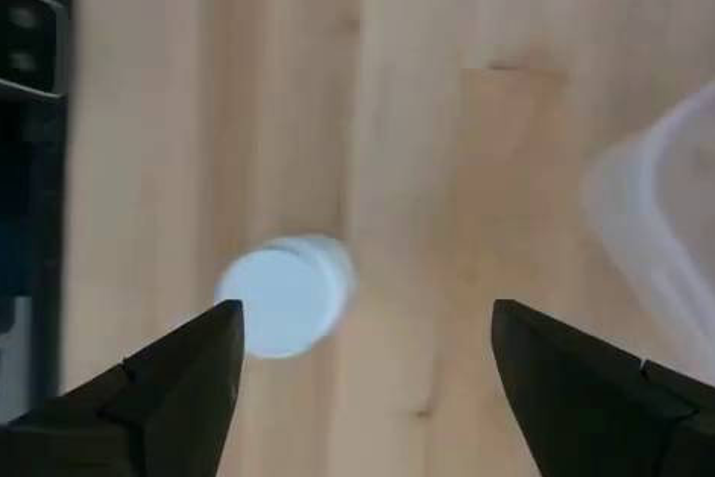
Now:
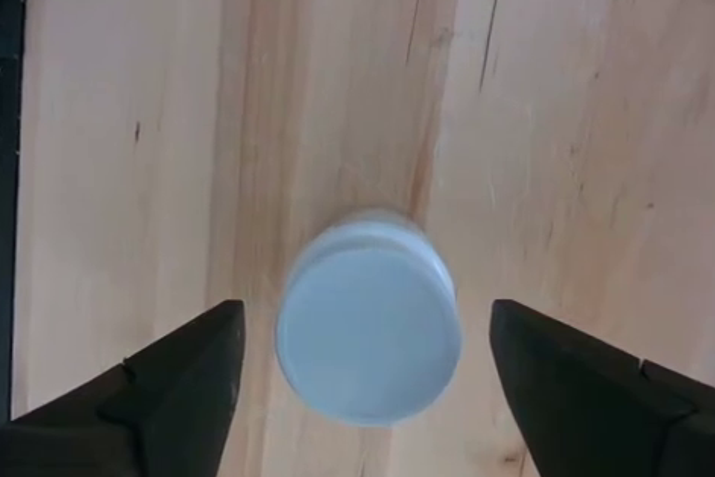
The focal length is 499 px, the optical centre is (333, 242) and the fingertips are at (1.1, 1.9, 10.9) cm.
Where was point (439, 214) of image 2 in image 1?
[357, 234]
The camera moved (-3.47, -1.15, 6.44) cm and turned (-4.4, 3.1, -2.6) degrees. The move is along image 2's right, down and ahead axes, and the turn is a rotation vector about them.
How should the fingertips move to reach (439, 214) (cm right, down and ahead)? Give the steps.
Same point in image 1: (357, 234)
Lens distortion: small
With the camera's turn undone = (357, 234) rotated by (4.4, -3.1, 2.6) degrees = (331, 196)
Shift in x = 331 - 439 = -108 px
Pixels from centre = 331 - 333 = -2 px
Depth = (focal length × move right - pixels from centre × move ahead) / shift = (499 × (-3.47) - (-2) × 6.44) / (-108) = (-1731.53 - (-12.88)) / (-108) = -1718.65 / (-108) = 15.9 cm
Right of the camera = (x - centre x) × depth / focal length = (439 - 333) × 15.9 / 499 = 3.4 cm
Down from the camera = (y - centre y) × depth / focal length = (214 - 242) × 15.9 / 499 = -0.9 cm
From the fingertips = (right, down, depth) - fingertips = (3.4, -0.9, 15.9) - (1.1, 1.9, 10.9) = (2.3, -2.8, 5.0) cm
Between the fingers? no
